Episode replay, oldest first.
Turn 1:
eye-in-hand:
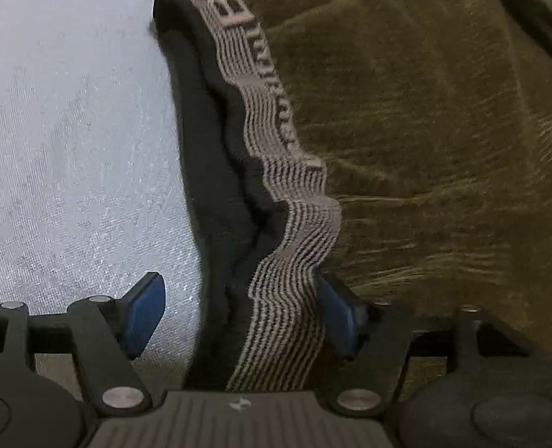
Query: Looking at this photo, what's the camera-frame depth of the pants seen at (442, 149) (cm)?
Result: About 23.6 cm
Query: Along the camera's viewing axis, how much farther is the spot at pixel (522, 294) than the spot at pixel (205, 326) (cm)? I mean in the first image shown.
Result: About 5.3 cm
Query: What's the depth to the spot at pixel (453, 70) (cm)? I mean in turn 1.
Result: About 26.3 cm
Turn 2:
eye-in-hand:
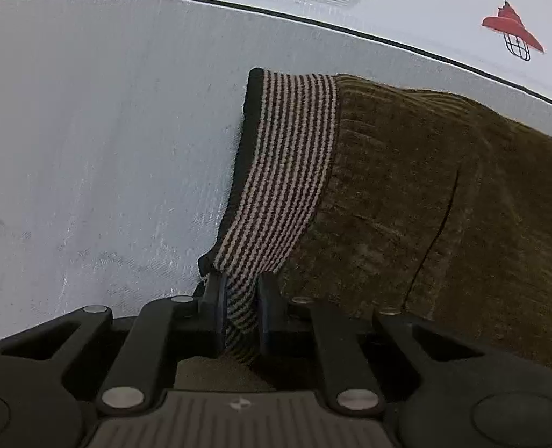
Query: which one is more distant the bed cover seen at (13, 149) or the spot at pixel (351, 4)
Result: The spot at pixel (351, 4)
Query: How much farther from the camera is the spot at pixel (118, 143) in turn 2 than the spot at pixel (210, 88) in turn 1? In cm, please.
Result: 3.0 cm
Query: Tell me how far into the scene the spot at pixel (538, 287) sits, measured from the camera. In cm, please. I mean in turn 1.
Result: About 22.5 cm
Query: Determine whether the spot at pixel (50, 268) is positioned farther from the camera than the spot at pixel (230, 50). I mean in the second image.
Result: No
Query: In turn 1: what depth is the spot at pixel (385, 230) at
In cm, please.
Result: About 20.6 cm
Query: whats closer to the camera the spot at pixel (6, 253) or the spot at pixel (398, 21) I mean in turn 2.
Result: The spot at pixel (6, 253)
